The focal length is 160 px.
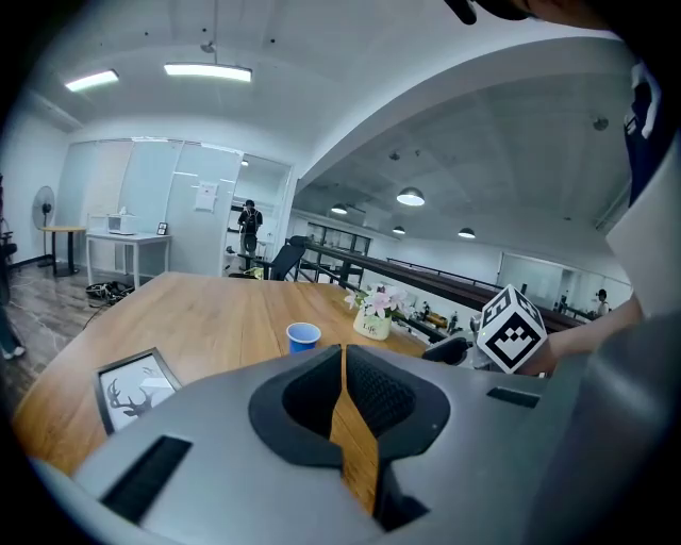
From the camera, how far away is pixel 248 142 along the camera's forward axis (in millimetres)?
2188

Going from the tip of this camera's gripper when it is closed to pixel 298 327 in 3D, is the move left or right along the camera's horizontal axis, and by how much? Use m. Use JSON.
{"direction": "left", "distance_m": 0.105}

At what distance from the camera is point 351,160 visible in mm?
3524

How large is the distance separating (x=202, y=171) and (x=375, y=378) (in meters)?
3.457

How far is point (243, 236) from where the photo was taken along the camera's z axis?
11.535ft

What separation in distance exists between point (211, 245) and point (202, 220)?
446 millimetres

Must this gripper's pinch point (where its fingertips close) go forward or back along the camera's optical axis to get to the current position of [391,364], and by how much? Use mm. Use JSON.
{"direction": "back", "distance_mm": 33}

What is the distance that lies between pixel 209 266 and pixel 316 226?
3919 millimetres

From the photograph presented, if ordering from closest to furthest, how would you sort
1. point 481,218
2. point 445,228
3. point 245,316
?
point 245,316 < point 481,218 < point 445,228

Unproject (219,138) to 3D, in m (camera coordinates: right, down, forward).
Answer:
(-2.093, -2.275, 1.931)

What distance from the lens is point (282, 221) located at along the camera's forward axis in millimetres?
2890

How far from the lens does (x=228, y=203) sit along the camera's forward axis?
234.6 centimetres

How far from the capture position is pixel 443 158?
2584 millimetres

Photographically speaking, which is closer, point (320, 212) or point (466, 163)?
point (466, 163)

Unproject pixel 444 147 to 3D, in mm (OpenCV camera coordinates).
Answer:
(1992, -2329, 2303)

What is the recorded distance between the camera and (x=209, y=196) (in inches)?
84.09

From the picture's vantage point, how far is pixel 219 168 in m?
2.109

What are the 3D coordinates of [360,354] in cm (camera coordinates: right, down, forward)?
(1.3, 5.4, 9.3)

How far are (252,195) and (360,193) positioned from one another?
347.3 cm

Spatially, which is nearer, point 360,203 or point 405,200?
point 405,200

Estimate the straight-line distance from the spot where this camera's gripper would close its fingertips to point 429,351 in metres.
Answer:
0.251

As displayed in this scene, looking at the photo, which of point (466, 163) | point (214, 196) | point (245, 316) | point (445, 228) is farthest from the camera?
point (445, 228)

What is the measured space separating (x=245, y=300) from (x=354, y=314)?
0.443 metres

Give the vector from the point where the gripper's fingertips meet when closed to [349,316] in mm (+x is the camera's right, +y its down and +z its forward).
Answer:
(31, 139, 522)

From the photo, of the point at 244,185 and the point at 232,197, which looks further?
the point at 244,185

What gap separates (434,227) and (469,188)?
89.59 inches

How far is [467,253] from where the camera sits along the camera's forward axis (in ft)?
15.109
